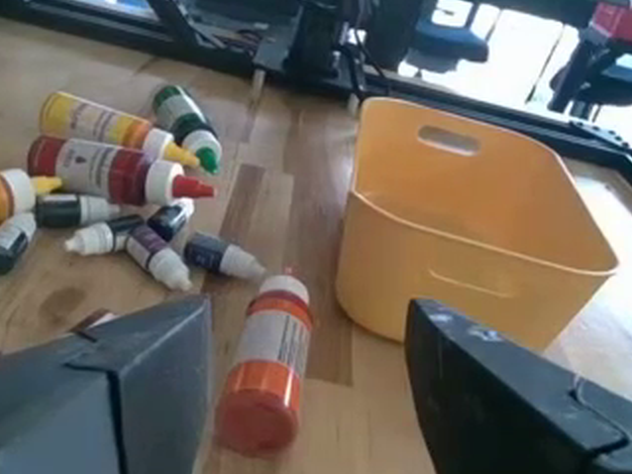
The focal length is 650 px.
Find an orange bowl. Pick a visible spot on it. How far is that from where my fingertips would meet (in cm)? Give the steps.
Where the fingertips would meet: at (316, 324), depth ≈ 10.9 cm
Orange bowl: at (462, 242), depth ≈ 30.2 cm
Ahead = object depth - fingertip depth = 30.2 - 10.9 = 19.3 cm
Right of the fingertips ≈ 8.8 cm
Down from the fingertips ≈ -0.5 cm
Straight-line distance = √(ahead² + right² + down²) = √(19.3² + 8.8² + (-0.5)²) = 21.2 cm
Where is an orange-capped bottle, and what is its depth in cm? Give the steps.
Location: (264, 359)
Edge pixels: (235, 360), (305, 370)
Apparent span = √((305 - 235)² + (370 - 360)²) = 71 px
Physical span ≈ 3.1 cm
Depth = focal length × physical span / apparent span = 650 × 3.1 / 71 = 28.4 cm
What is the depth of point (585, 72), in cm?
260.8
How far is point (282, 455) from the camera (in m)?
0.278
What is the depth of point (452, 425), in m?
0.087
